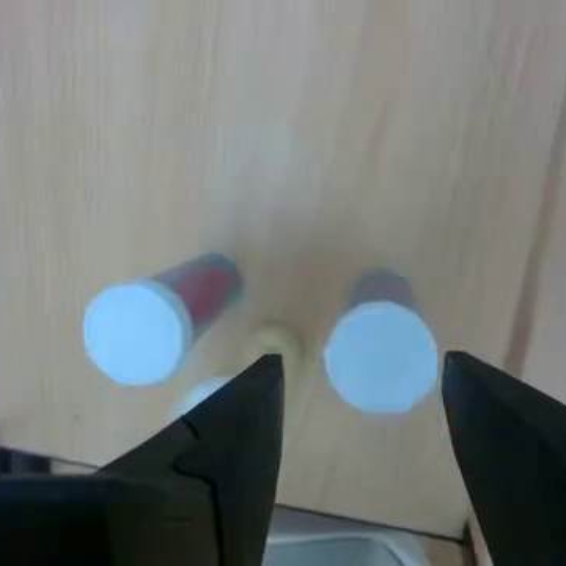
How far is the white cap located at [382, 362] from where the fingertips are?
1.2 cm
